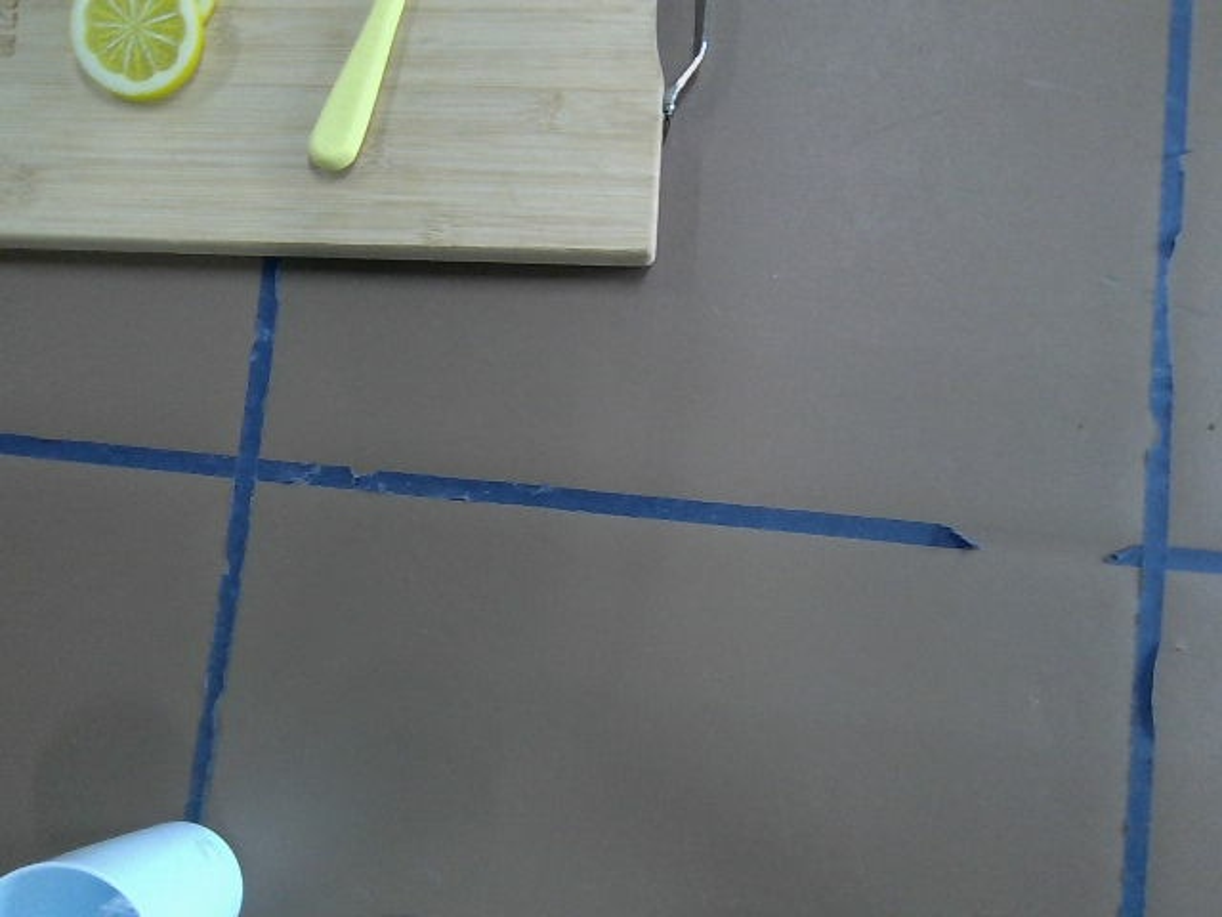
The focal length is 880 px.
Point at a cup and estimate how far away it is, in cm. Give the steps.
Location: (167, 870)
Edges: (21, 869), (239, 869)
Span in pixels = 239 - 21 = 218 px
True span: about 8.8 cm
Depth = focal length * true span / span in pixels = 880 * 8.8 / 218 = 35.5 cm
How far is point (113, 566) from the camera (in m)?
0.396
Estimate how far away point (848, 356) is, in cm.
38.9
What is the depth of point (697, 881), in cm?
37.0
